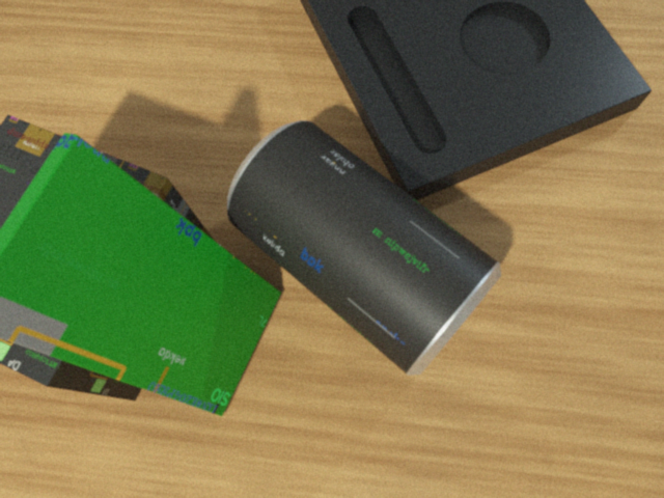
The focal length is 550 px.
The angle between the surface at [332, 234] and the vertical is 68 degrees.
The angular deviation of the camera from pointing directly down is 19 degrees.
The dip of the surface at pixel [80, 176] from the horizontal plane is 66 degrees.
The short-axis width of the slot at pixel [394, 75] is 1.8 cm.
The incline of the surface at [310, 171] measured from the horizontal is 6 degrees.
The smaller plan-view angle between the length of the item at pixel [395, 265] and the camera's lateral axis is 41 degrees.
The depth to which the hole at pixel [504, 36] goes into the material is 0.6 cm.
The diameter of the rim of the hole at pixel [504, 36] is 5.2 cm.
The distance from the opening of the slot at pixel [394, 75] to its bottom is 1.0 cm.
